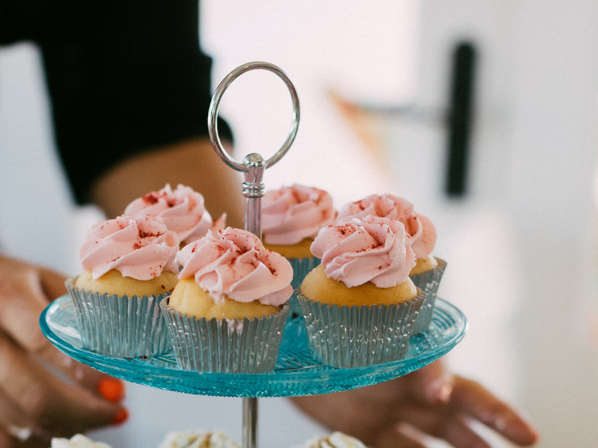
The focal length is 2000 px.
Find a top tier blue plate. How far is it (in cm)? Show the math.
Position in the image: (274, 383)
Edges: (51, 343), (454, 346)
Apparent size = √((454 - 51)² + (346 - 343)²) = 403 px
Physical size ≈ 19.5 cm
Depth = focal length · physical size / apparent size = 2000 · 19.5 / 403 = 96.8 cm
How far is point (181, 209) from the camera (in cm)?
107.4
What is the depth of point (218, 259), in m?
0.99
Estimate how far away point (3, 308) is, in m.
1.15
